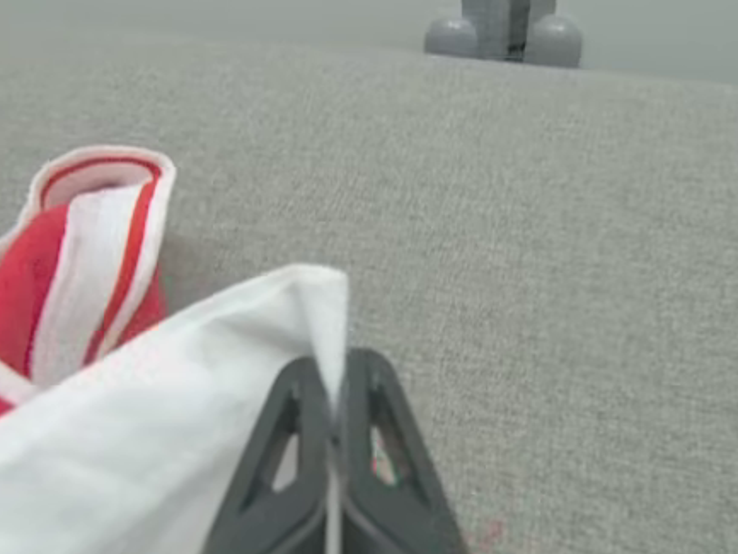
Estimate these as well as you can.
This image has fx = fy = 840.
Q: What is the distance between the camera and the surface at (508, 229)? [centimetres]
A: 26 centimetres
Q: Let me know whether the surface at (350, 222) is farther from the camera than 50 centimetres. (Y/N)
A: N
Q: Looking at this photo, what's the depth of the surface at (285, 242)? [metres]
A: 0.25 metres
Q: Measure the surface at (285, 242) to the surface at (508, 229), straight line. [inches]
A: 3 inches
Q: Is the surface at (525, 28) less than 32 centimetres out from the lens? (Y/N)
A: N
